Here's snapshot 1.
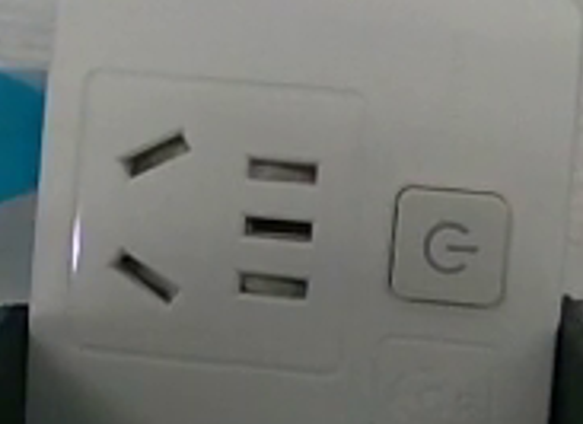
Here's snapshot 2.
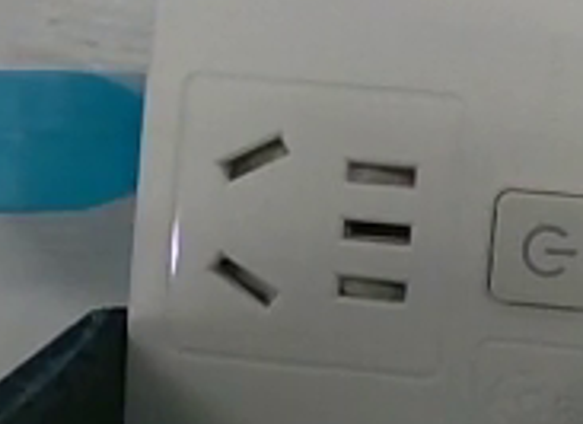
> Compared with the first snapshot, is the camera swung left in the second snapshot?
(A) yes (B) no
(A) yes
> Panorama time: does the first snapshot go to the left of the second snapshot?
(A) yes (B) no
(B) no
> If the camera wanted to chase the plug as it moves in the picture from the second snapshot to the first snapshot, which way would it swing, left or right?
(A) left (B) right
(A) left
